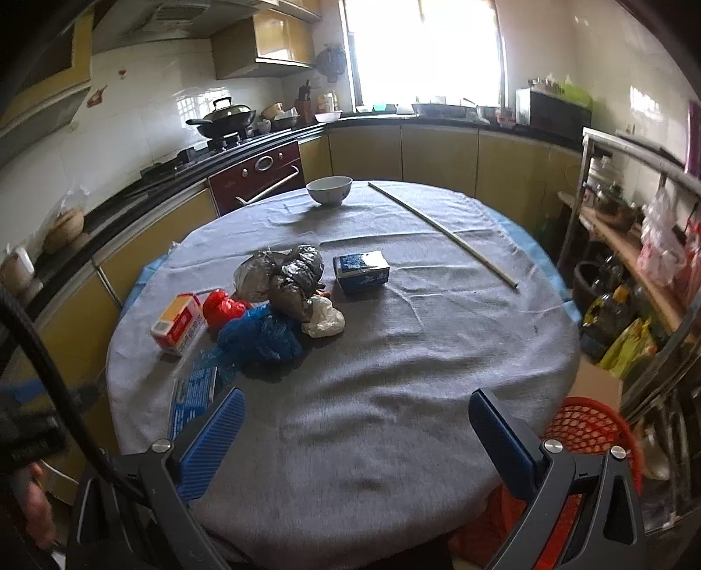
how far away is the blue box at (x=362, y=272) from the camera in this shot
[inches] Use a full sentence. From the lens, the blue box at (x=362, y=272) is about 13.6 in away.
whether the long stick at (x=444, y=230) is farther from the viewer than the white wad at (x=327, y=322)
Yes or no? Yes
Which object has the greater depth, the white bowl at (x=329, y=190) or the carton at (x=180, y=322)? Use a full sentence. Measured from the camera, the farther of the white bowl at (x=329, y=190) and the carton at (x=180, y=322) is the white bowl.
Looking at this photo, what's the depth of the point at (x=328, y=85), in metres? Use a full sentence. The point at (x=328, y=85) sits 1.497 m from the camera.
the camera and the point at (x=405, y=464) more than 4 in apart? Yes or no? Yes
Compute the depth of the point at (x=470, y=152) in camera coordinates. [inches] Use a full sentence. Measured from the camera, the point at (x=470, y=152) is 46.1 in away.
